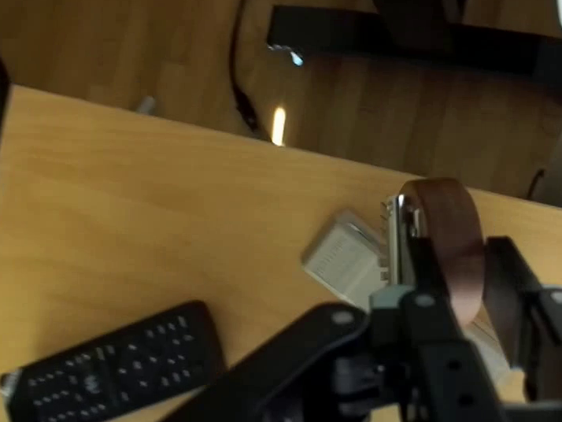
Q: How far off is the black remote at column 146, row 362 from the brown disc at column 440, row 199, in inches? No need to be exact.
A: 11 inches.
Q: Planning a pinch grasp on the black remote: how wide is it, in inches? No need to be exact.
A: 2 inches.
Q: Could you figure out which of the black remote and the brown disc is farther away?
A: The black remote.
